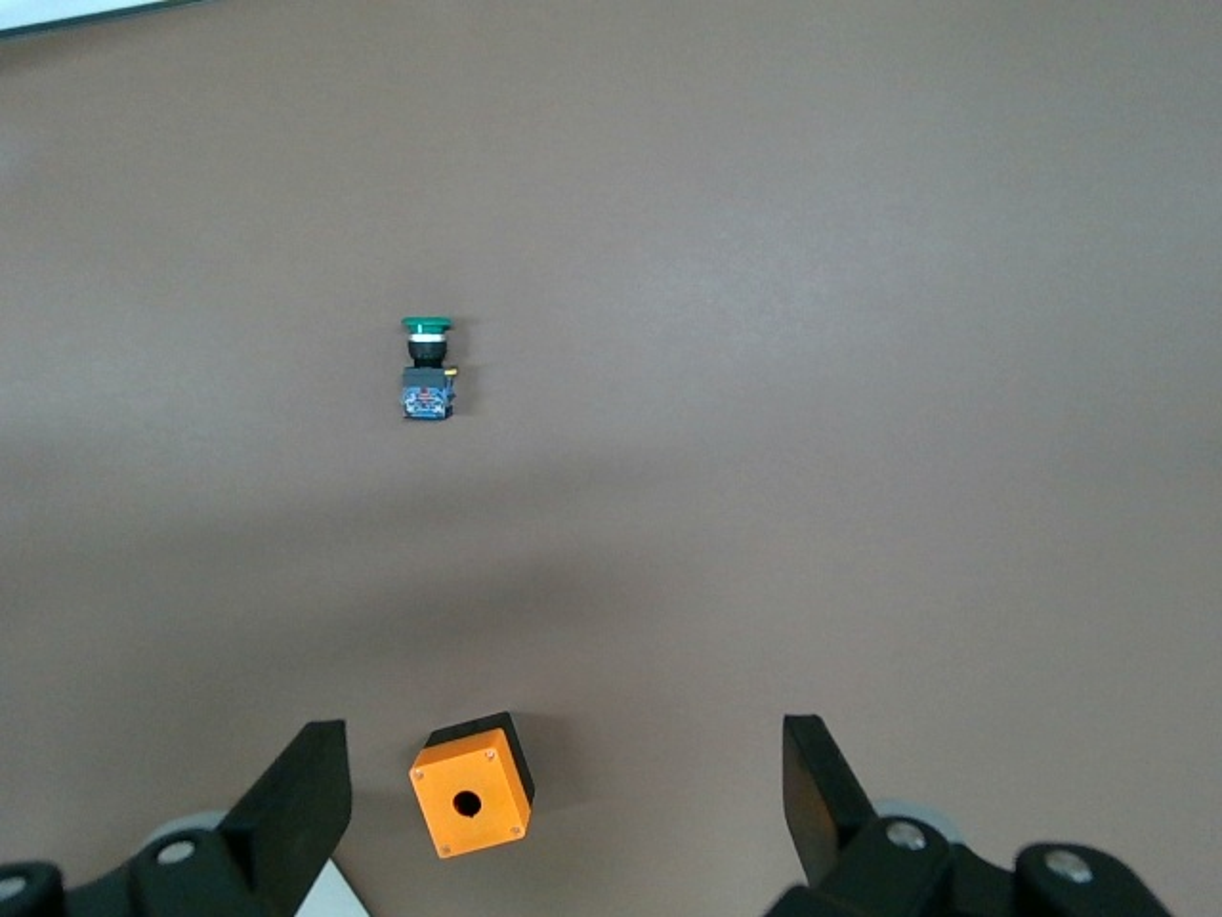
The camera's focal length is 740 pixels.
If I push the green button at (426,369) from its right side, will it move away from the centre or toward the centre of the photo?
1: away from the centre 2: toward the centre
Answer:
1
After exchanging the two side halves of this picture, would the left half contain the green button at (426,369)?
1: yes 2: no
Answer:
2
